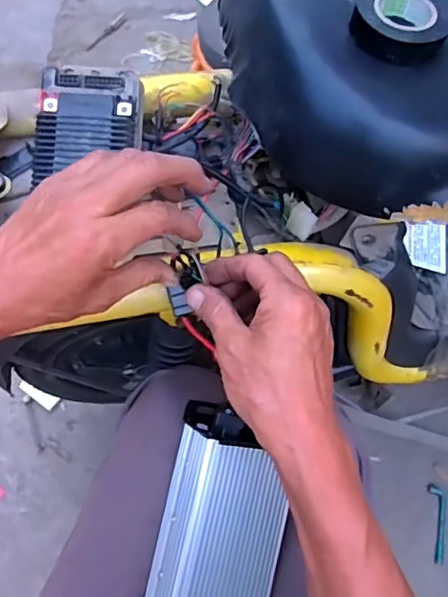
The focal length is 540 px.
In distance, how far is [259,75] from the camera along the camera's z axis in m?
0.363

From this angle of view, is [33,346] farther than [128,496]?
Yes

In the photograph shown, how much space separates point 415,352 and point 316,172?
1.231 ft

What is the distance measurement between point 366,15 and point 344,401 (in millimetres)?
720

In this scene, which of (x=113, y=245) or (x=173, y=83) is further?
(x=173, y=83)

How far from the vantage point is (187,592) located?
16.65 inches

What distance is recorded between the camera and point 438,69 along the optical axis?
335mm

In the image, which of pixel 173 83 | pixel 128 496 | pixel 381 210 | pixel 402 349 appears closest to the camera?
pixel 381 210

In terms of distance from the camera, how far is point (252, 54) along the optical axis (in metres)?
0.369

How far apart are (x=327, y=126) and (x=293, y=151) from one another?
2.6 cm

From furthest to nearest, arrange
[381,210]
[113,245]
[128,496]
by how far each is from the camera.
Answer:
[128,496], [381,210], [113,245]

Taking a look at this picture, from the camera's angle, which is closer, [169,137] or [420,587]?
[169,137]

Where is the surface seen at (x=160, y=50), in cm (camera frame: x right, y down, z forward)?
(-16.6, -64.9, 139.7)

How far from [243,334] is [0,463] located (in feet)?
2.432

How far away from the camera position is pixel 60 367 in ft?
2.470

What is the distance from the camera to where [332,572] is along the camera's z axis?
316 mm

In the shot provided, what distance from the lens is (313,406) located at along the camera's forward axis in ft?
1.089

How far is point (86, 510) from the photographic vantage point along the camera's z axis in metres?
0.498

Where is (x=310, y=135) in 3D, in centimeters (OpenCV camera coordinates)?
(5.5, -10.4, 34.3)

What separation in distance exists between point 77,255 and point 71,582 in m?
0.315

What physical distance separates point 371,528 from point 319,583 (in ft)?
0.160

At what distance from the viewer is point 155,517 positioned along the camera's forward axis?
1.507 feet

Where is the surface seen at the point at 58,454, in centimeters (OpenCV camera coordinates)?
(-28.4, 26.7, 93.1)
